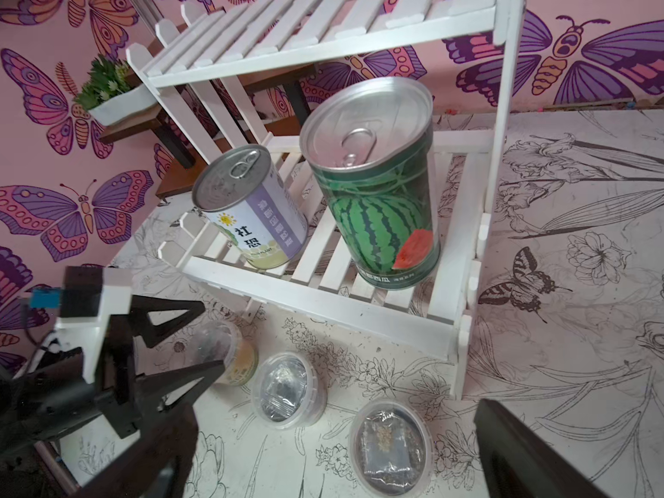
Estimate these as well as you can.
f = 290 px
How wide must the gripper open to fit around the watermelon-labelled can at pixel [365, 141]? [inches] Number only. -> 2.4
